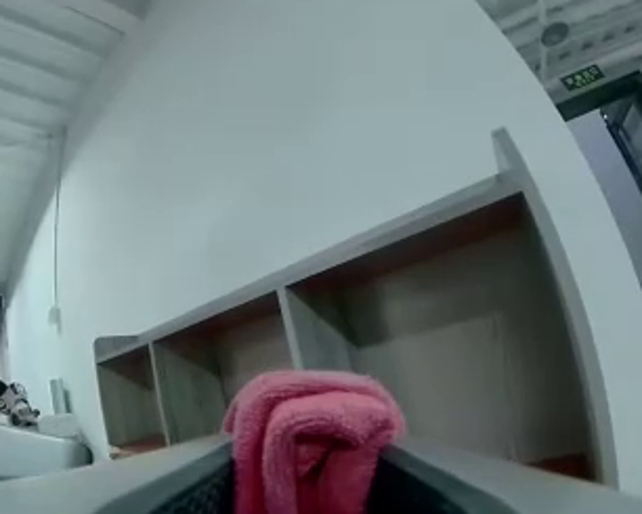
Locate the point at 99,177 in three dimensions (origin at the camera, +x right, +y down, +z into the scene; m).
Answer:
(-0.886, -0.331, 1.106)

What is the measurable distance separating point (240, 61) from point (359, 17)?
1.004 feet

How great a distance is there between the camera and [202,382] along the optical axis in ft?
1.760

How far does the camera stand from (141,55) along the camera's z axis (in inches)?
41.71

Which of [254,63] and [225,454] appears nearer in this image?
[225,454]

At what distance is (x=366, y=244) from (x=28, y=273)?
2873 millimetres

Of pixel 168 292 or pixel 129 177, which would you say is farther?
pixel 129 177

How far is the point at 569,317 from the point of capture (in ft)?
0.683

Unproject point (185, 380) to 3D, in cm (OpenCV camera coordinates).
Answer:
(-23.9, 21.9, 51.1)

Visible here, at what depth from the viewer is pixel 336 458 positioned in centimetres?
8.3

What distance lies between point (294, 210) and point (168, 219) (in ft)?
1.310

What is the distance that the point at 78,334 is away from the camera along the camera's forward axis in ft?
3.556

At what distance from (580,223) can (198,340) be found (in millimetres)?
617

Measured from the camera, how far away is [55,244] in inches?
56.93

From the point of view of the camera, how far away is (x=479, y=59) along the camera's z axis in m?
0.372

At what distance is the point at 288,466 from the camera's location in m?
0.077

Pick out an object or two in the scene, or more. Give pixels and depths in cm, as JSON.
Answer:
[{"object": "bunched pink-red cloth", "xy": [298, 512], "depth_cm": 7.8}]

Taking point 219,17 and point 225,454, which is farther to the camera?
point 219,17
